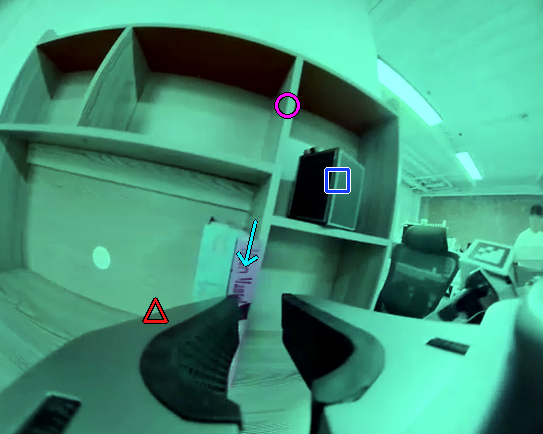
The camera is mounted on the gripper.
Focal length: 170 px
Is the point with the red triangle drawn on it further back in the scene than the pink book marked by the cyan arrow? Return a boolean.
True

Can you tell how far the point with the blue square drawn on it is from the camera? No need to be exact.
Roughly 0.24 m

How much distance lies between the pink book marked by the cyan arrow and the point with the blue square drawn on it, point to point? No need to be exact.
Roughly 0.17 m

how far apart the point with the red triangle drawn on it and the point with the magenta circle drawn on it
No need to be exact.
Roughly 0.45 m

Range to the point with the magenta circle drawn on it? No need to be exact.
Roughly 0.22 m

